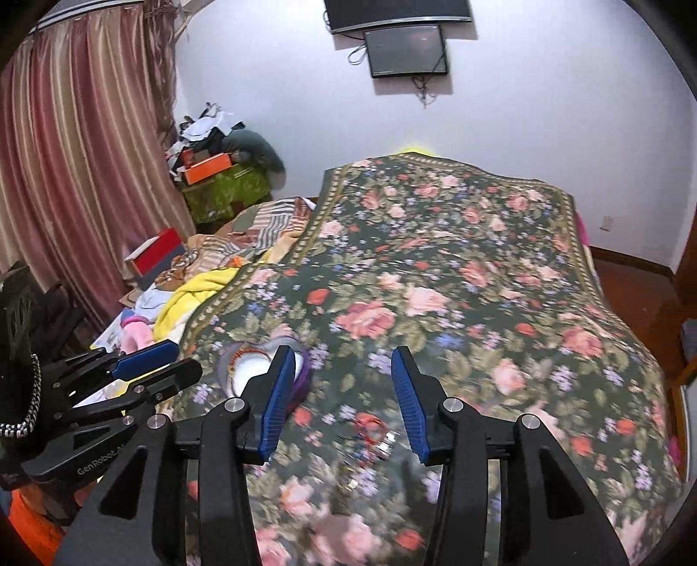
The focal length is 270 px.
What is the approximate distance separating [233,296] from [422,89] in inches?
54.05

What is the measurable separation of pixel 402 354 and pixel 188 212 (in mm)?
1941

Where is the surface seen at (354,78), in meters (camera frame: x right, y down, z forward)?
(0.082, -1.153, 1.147)

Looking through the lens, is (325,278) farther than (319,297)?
Yes

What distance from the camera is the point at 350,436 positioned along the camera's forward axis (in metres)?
0.22

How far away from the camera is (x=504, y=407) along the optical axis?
19.7 centimetres

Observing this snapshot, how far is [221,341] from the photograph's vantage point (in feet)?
1.09

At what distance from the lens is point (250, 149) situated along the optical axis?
4.792 feet

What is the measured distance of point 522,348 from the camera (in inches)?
8.99

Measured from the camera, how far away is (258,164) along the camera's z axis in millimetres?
1614

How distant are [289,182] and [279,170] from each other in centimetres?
12.1

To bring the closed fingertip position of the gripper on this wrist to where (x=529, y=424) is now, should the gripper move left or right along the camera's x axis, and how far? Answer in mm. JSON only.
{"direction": "right", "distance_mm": 57}

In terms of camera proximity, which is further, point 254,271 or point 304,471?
point 254,271

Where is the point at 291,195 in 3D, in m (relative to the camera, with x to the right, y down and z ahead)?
(-0.346, -0.667, 1.835)

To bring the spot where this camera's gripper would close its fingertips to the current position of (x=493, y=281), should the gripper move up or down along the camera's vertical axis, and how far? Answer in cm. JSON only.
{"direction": "up", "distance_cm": 4.7}

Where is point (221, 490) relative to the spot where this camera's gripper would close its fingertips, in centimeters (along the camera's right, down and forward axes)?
(-2.8, 1.0, -8.5)

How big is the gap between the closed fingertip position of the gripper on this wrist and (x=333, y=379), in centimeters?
15.2

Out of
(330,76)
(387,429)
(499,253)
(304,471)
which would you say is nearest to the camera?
(304,471)

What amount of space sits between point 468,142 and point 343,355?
1402 millimetres

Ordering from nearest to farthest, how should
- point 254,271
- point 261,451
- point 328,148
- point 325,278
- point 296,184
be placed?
1. point 261,451
2. point 325,278
3. point 254,271
4. point 328,148
5. point 296,184

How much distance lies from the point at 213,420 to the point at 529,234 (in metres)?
0.71

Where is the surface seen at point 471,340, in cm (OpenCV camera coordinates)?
(13.5, 5.3, 24.8)

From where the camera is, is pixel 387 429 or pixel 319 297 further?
pixel 319 297

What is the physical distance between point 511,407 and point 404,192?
614mm

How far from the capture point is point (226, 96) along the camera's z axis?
1.43m

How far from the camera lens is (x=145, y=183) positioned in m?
1.35

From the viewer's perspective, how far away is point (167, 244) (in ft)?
3.50
